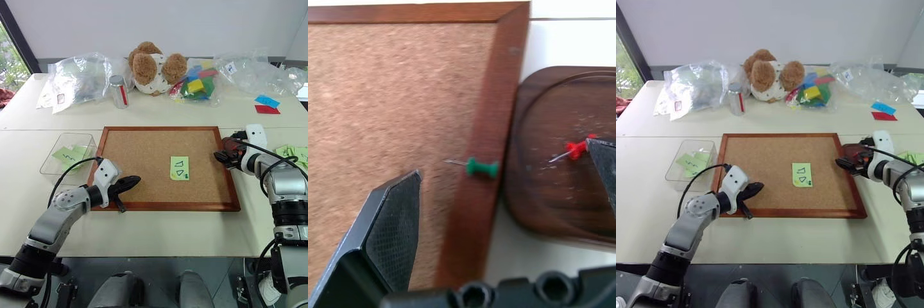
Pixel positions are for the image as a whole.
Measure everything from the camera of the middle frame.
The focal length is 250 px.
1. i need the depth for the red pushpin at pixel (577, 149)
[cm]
It's about 11.5 centimetres away.
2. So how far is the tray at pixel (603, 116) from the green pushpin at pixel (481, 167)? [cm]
Roughly 6.6 centimetres in a straight line.
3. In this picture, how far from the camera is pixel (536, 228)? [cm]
Close to 10.5 centimetres.
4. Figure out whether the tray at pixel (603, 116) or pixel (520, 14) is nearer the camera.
The nearer one is the tray at pixel (603, 116).
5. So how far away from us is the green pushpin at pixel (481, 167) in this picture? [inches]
The depth is 4.6 inches.
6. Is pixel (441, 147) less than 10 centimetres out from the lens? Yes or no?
No.
